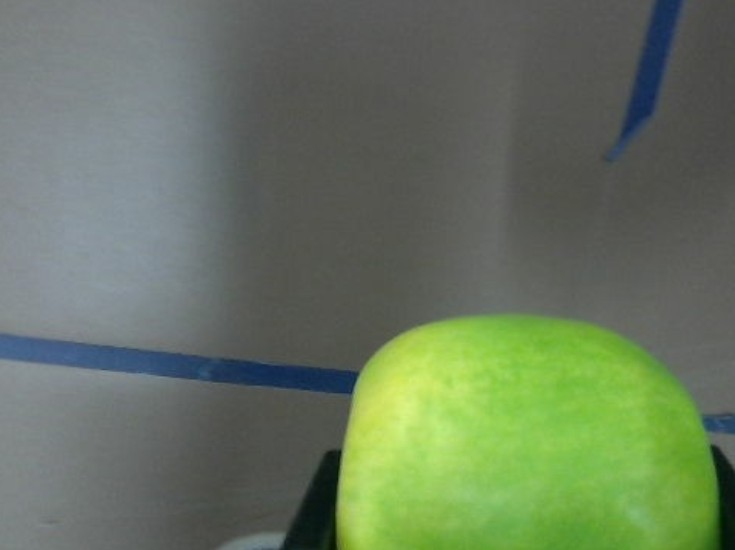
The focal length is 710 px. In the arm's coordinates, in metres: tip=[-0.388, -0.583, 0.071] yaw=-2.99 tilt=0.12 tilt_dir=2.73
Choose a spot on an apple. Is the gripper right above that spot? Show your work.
Apple: at (525, 450)
Going straight down, the gripper lands at: (517, 477)
Gap right in the picture: about -0.001 m
Gap up in the picture: about 0.014 m
Picture right, in the arm's axes = (cos(yaw), sin(yaw)) = (cos(-2.99), sin(-2.99)) = (-0.989, -0.151)
Picture up, in the arm's axes = (-sin(yaw), cos(yaw)) = (0.151, -0.989)
Move = gap right * picture right + gap up * picture up = -0.001 * (-0.989, -0.151) + 0.014 * (0.151, -0.989) = (0.003, -0.014) m
New position = tip + move = (-0.388, -0.583) + (0.003, -0.014) = (-0.385, -0.597) m
Distance to move = sqrt(0.003^2 + (-0.014)^2) = 0.014 m
Lined up (within 0.02 m)? 0.014 < 0.02, so yes
